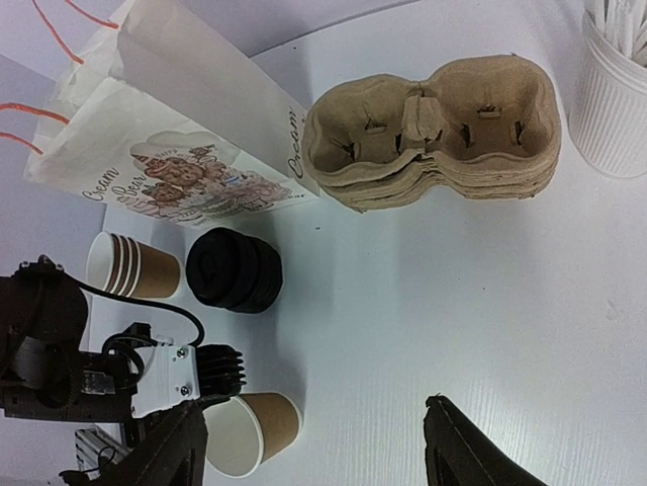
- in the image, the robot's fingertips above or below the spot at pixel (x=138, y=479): above
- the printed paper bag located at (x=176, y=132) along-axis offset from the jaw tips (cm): 21
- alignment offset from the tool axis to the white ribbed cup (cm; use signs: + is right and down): (+22, -9)
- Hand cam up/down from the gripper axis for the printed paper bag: up
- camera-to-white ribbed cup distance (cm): 19
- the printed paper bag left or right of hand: left
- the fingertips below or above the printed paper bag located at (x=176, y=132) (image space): below
